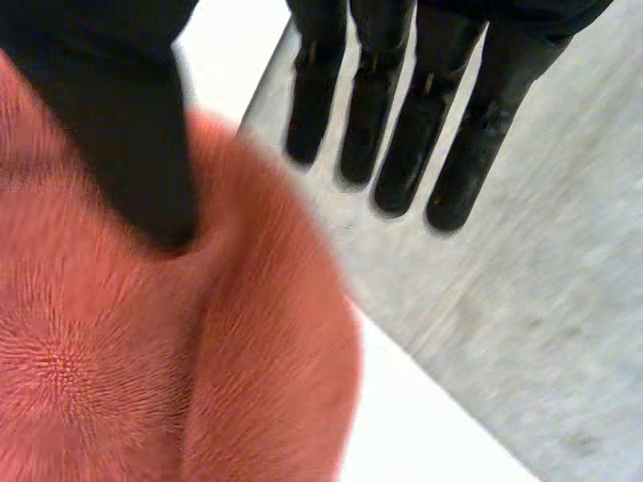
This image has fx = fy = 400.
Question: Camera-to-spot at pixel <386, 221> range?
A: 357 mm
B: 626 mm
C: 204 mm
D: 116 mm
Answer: B

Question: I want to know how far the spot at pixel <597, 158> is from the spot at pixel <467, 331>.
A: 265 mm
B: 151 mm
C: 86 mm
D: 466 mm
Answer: A

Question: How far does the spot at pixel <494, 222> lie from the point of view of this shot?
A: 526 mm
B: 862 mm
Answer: A

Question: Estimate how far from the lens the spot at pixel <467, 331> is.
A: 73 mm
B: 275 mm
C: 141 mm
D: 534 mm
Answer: D

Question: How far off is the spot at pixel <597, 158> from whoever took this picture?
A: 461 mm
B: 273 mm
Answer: A

